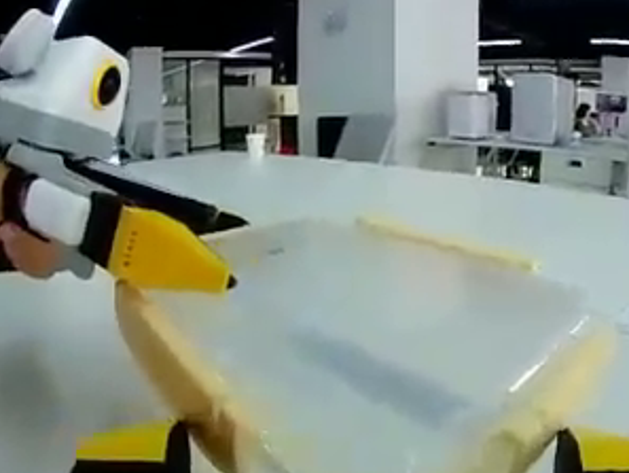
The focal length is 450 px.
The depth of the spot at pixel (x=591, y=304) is 305 mm.
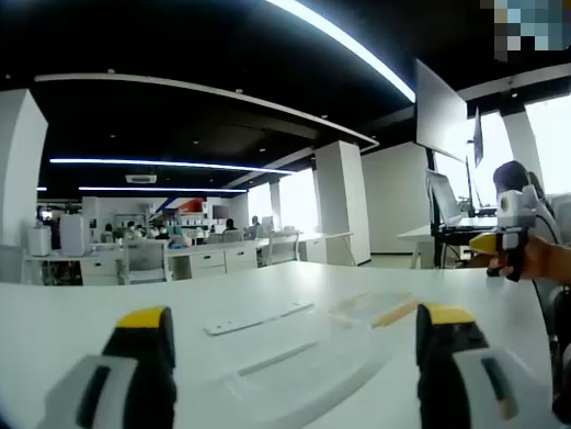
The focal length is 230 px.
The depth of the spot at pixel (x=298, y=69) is 2605 mm.
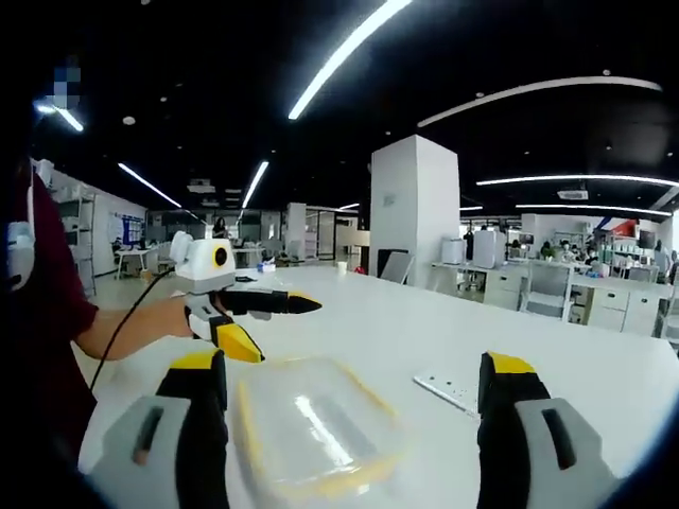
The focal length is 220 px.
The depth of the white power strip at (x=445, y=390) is 304 mm.
